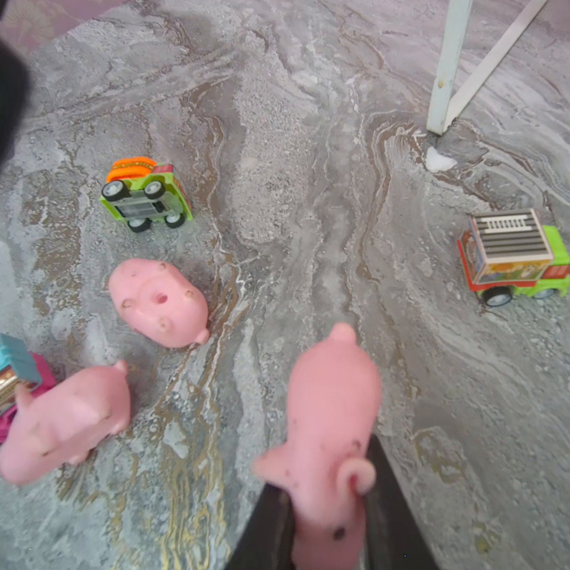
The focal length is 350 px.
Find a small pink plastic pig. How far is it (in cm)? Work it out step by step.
Position in the image: (162, 306)
Endpoints: (119, 264), (200, 343)
Size in pixels = sqrt((200 - 119)**2 + (343 - 264)**2) = 113 px
Real size ~ 5.2 cm
Distance = focal length * real size / size in pixels = 350 * 5.2 / 113 = 16.1 cm
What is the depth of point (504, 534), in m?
0.133
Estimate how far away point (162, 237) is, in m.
0.215
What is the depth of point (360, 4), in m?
0.339
